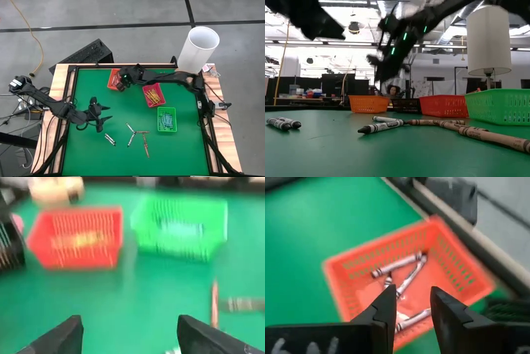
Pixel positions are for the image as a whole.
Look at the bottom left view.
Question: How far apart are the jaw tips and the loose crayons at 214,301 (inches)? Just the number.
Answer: 10.3

